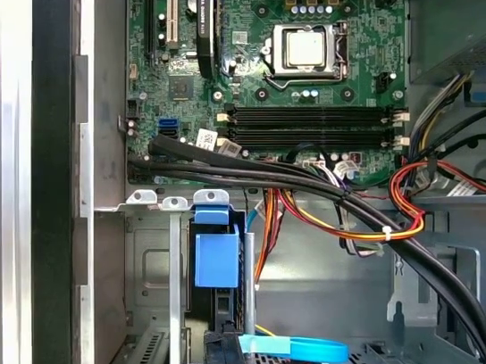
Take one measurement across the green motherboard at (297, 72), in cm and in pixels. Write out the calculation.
Real size ~ 24.5 cm
Endpoints: (127, 72), (405, 72)
Size in pixels = 405 - 127 = 278 px
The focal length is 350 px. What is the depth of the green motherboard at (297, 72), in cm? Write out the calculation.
Depth = focal length * real size / size in pixels = 350 * 24.5 / 278 = 30.8 cm
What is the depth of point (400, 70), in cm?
30.8
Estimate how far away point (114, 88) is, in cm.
28.4
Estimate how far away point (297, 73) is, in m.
0.306
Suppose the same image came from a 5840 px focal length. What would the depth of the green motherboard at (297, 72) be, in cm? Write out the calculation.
Depth = focal length * real size / size in pixels = 5840 * 24.5 / 278 = 514.7 cm
